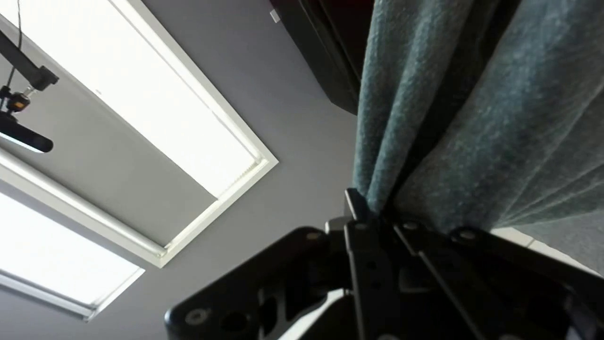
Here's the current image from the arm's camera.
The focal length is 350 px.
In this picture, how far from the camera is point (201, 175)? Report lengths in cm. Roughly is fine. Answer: 263 cm
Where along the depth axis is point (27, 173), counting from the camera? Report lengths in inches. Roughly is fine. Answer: 83 in
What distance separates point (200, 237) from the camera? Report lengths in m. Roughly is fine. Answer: 2.69 m
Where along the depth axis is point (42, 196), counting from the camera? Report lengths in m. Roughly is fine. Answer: 2.19 m
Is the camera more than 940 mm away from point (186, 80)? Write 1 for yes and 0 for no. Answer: 1
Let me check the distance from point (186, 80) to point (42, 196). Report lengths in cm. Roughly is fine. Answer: 116 cm
